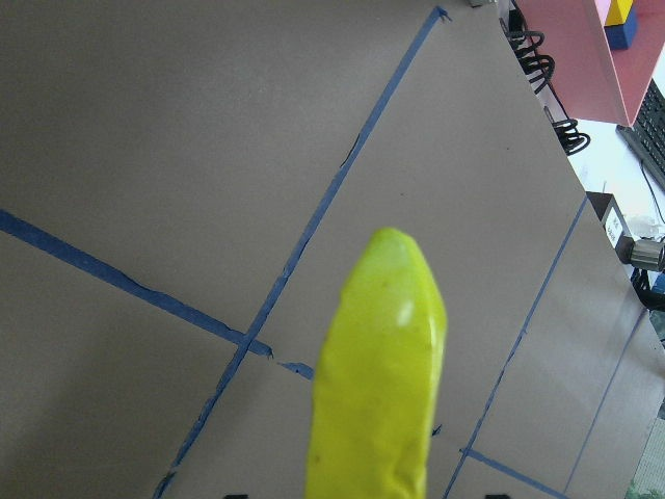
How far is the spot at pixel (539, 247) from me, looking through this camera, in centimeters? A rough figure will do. 64cm
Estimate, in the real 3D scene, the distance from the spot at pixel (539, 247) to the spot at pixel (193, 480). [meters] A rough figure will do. 0.50m
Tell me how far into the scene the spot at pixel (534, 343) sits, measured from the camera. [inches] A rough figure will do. 27in
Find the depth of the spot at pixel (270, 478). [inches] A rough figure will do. 17in
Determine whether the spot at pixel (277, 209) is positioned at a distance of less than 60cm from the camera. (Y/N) Y
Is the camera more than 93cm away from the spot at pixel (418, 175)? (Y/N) N
